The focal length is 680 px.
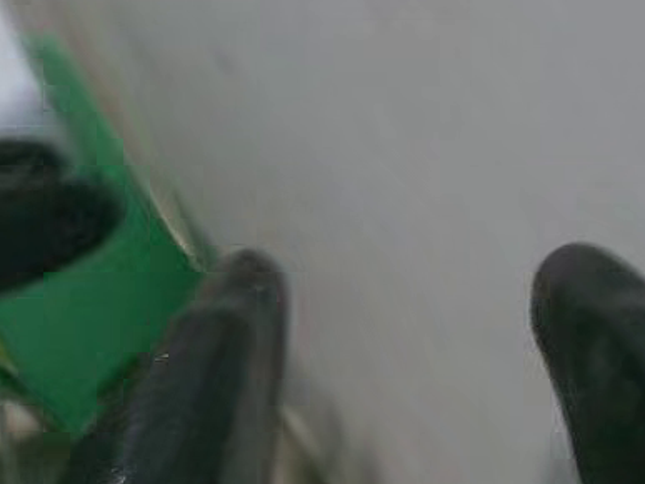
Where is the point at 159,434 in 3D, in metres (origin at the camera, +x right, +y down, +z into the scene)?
(-0.015, 0.017, 0.062)

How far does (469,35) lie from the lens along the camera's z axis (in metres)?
0.184

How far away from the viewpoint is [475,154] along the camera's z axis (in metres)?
0.208

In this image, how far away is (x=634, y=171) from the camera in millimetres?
146

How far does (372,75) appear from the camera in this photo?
0.256 meters

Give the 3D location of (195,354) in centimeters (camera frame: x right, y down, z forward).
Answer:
(-1.3, 1.1, 7.0)

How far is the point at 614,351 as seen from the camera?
0.243 ft

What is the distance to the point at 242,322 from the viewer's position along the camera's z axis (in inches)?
3.07

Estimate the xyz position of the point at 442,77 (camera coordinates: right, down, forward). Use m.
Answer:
(0.037, -0.050, 0.206)

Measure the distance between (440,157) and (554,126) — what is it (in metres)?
0.068

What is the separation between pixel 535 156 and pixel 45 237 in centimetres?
12.8

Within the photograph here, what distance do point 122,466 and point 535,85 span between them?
14.0 cm

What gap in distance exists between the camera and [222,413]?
65 millimetres

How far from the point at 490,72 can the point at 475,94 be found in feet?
0.040

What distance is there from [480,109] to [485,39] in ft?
0.075

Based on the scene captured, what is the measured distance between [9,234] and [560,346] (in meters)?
0.131

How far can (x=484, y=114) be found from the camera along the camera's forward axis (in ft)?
0.636

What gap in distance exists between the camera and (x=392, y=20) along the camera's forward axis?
22.1 cm
